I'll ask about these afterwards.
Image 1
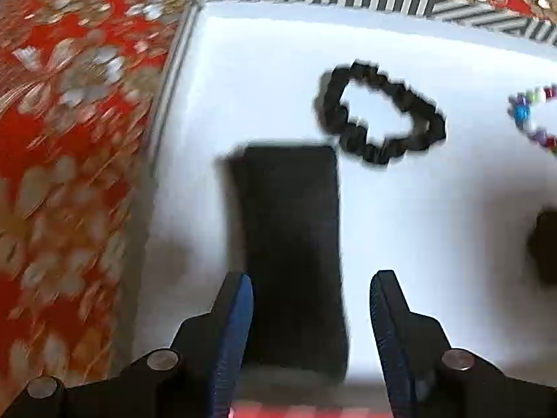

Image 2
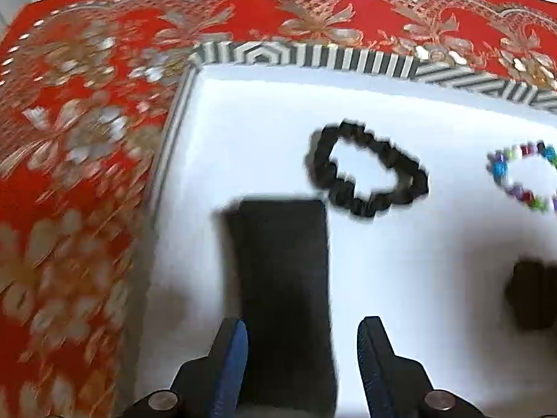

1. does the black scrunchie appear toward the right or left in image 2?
right
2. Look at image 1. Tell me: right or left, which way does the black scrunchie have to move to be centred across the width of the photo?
left
